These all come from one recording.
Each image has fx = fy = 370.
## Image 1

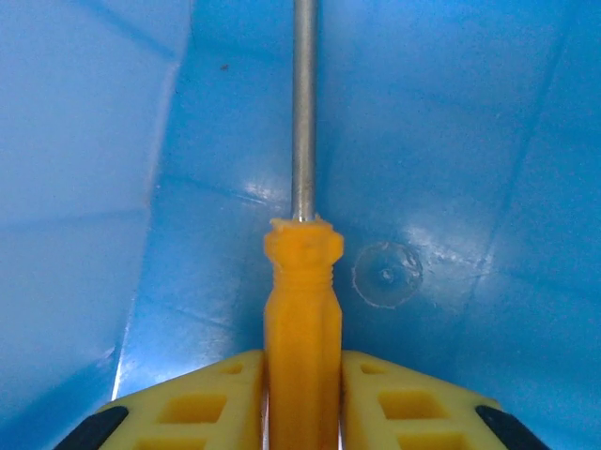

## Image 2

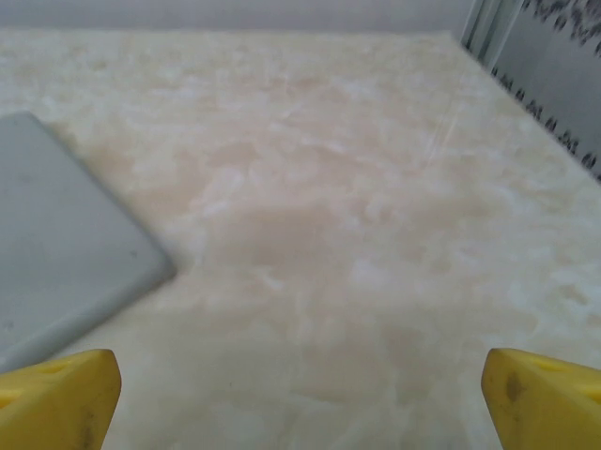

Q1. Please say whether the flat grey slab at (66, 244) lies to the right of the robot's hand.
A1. no

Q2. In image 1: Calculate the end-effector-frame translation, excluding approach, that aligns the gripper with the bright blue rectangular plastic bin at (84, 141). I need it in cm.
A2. 4.1 left and 5.7 up

